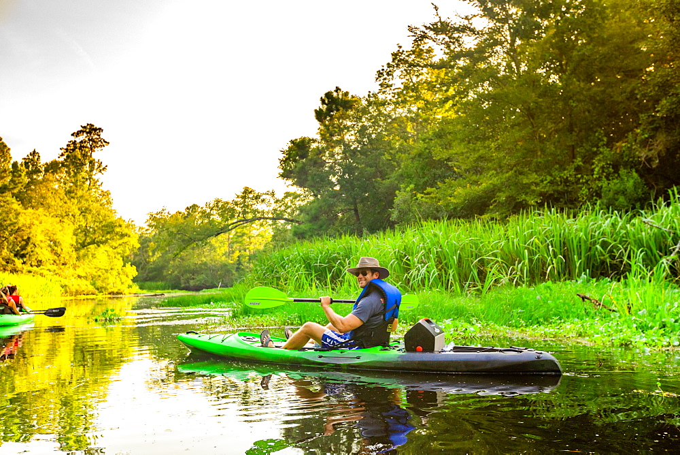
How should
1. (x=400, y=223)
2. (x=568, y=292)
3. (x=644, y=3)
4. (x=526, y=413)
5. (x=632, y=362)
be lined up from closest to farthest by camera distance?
(x=526, y=413)
(x=632, y=362)
(x=568, y=292)
(x=644, y=3)
(x=400, y=223)

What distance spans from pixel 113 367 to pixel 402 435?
4716 millimetres

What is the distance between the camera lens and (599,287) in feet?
33.5

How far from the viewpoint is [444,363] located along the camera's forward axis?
245 inches

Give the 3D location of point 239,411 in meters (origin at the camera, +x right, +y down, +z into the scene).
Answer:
(-0.81, 1.49, 4.88)

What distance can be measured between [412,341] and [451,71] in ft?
60.9

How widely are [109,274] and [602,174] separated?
3451 centimetres

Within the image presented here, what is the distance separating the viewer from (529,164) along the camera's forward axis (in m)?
19.4

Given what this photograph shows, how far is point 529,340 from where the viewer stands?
28.5ft

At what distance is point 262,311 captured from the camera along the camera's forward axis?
14750 millimetres

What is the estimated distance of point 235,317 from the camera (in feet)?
47.0

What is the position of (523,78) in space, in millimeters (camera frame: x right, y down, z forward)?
(5842, -4736, 19172)

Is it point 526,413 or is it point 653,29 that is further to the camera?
point 653,29

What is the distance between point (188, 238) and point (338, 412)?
85.8ft

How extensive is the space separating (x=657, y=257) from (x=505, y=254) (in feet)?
9.15

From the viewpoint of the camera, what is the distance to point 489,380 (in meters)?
5.93

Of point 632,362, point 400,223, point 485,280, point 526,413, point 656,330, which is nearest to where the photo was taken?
point 526,413

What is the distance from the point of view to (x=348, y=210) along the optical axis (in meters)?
32.3

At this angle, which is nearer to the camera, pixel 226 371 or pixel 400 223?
pixel 226 371

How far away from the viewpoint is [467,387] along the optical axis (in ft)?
18.6

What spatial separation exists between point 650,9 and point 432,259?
9594mm

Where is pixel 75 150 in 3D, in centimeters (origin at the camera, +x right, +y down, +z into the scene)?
(-1990, -576, 4531)

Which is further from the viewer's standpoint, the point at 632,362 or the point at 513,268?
the point at 513,268
